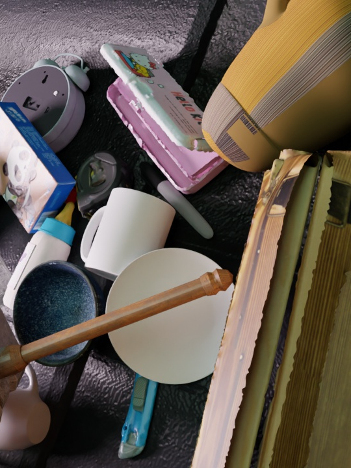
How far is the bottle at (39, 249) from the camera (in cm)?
71.5
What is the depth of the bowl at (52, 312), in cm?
65.9
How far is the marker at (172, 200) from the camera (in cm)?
67.2
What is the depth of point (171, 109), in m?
0.632
